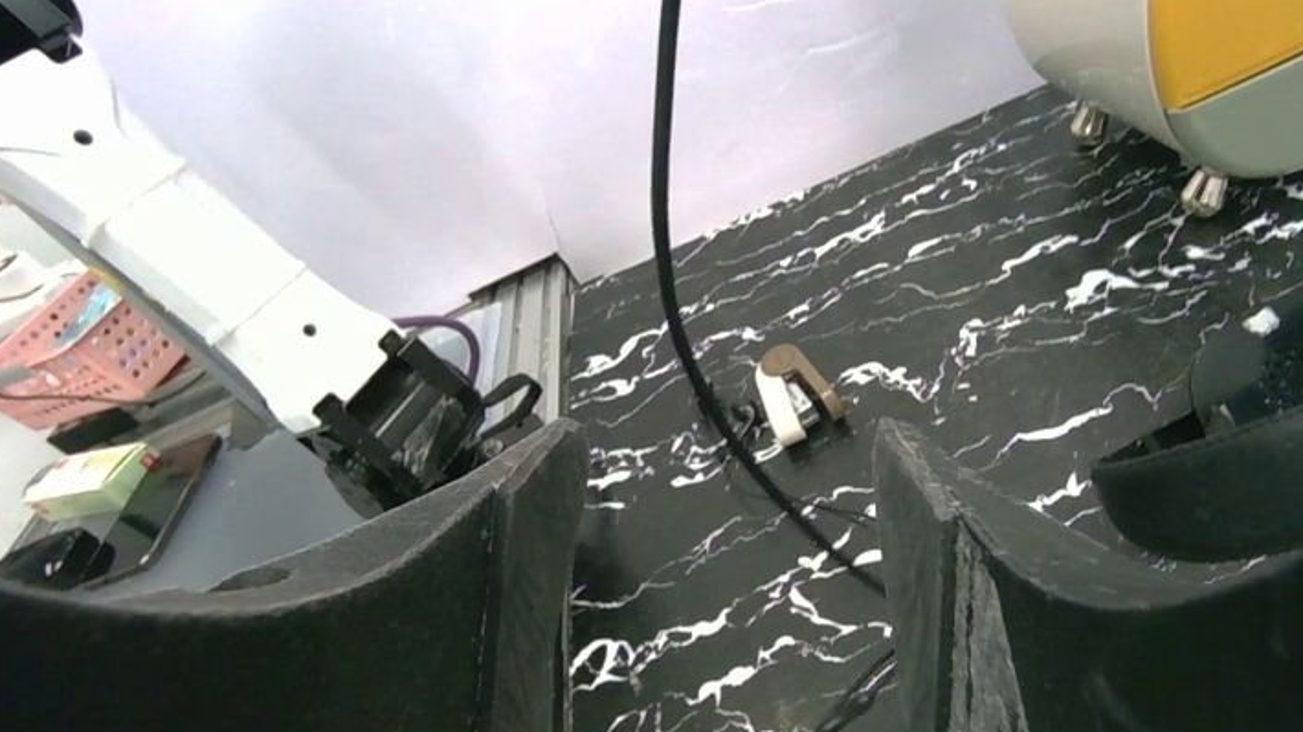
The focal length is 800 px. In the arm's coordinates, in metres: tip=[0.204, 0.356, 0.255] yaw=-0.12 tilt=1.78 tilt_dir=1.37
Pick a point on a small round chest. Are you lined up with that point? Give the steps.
Small round chest: pixel (1272, 22)
Going straight down, the gripper lands: below the image
Error right in the image ≈ 0.253 m
Error up in the image ≈ 0.308 m
Image right, in the arm's axes = (cos(yaw), sin(yaw)) = (cos(-0.12), sin(-0.12)) = (0.993, -0.120)
Image up, in the arm's axes = (-sin(yaw), cos(yaw)) = (0.120, 0.993)
Move = error right · image right + error up · image up = 0.253 · (0.993, -0.120) + 0.308 · (0.120, 0.993) = (0.288, 0.275) m
Goal = tip + move = (0.204, 0.356) + (0.288, 0.275) = (0.492, 0.631) m
Length of the move = √(0.288² + 0.275²) = 0.398 m
Lined up (within 0.02 m)? 0.398 ≥ 0.02, so no
